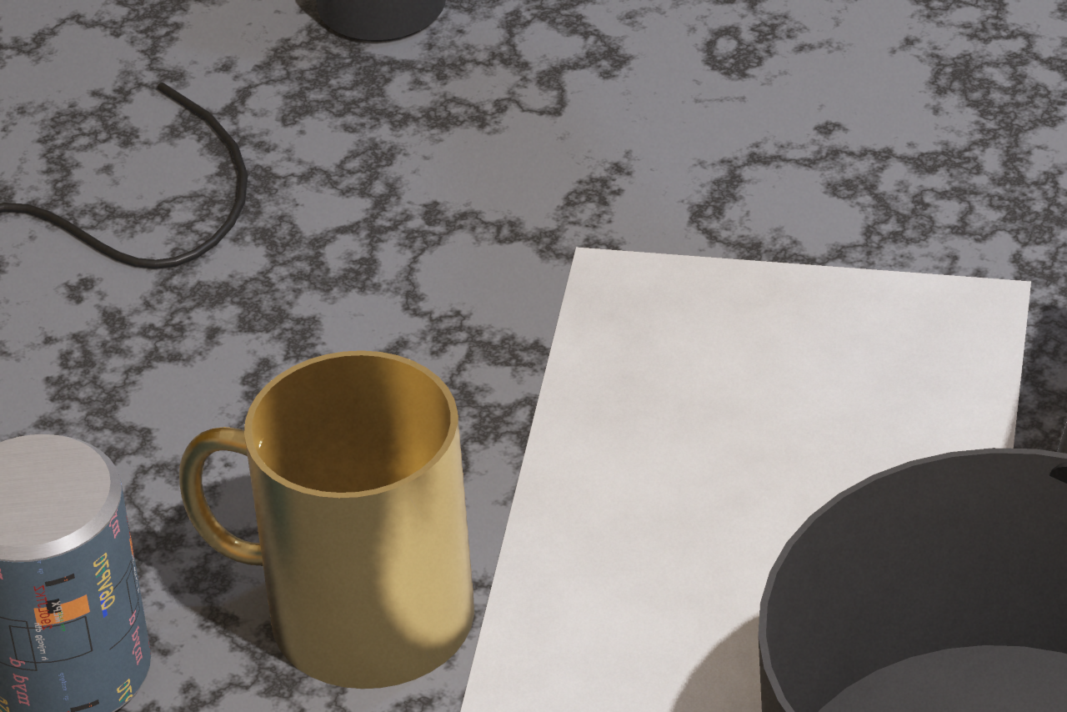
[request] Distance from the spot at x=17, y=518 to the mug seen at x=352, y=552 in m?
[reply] 0.14 m.
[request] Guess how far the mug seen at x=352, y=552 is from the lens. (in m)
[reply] 1.48 m.
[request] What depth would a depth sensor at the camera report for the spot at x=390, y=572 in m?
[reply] 1.50 m.
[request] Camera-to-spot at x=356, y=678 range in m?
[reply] 1.54 m.
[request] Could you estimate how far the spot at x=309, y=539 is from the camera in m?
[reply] 1.48 m.
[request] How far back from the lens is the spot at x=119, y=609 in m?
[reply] 1.50 m.
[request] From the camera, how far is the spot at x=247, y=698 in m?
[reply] 1.54 m.
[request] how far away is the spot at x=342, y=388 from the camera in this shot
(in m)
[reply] 1.54 m.
